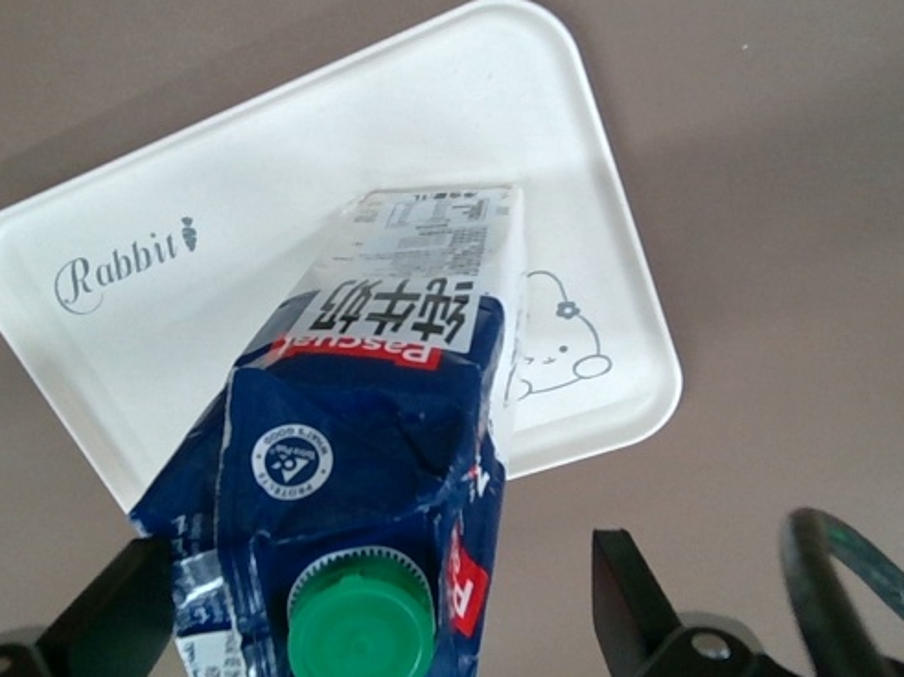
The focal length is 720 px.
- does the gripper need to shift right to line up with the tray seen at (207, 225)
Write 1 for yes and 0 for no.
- 0
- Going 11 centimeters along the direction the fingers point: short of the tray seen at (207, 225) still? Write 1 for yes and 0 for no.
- 1
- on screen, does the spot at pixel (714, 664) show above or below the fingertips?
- below
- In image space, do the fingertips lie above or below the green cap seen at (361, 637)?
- above
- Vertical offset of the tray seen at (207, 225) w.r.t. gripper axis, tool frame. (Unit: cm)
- up 6.7 centimeters
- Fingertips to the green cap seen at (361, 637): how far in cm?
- 4.0 centimeters
